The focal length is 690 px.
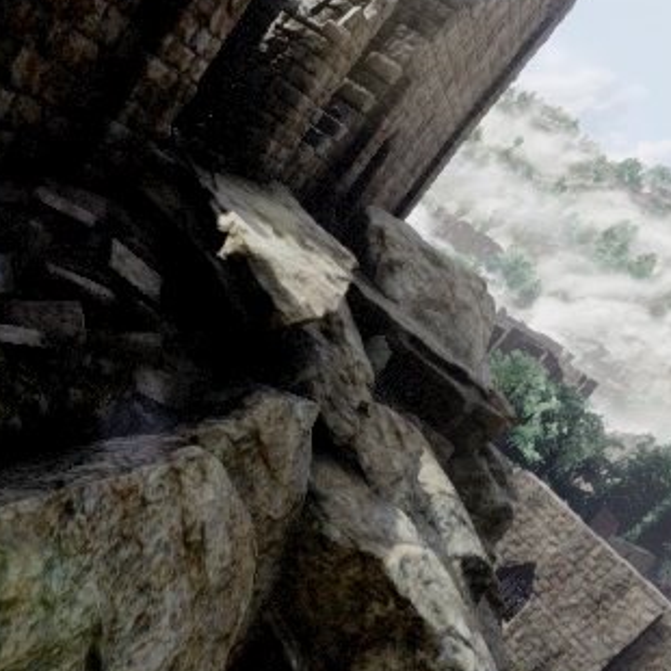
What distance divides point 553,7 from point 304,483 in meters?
22.9

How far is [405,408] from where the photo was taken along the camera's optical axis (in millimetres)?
17242

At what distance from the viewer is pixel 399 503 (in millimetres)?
11066

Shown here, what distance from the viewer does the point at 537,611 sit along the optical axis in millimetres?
32653

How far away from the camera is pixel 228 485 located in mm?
6225

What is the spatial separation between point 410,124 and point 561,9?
8.61 m

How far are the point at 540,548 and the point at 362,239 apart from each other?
68.6ft

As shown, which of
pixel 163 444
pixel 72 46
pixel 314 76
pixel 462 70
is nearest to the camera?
pixel 163 444

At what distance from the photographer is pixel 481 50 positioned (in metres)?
22.5

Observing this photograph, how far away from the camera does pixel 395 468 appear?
37.2ft

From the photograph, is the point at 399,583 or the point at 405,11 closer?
the point at 399,583

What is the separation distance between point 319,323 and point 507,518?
10502mm

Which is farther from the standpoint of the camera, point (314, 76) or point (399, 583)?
point (314, 76)

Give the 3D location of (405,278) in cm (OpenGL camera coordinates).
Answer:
(172, 156, -1922)

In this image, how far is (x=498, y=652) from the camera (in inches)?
561

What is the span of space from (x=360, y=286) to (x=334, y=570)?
9259 mm

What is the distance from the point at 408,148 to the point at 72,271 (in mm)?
17376

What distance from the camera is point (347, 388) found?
11846 millimetres

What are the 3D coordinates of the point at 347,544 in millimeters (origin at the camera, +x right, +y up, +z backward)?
(70, -2606, -8922)

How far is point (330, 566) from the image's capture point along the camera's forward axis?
8851 millimetres

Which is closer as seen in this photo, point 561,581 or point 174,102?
point 174,102

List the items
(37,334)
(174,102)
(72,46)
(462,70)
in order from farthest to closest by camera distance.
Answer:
(462,70)
(174,102)
(72,46)
(37,334)

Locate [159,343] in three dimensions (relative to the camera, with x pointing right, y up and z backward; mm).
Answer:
(-2063, -86, -7744)
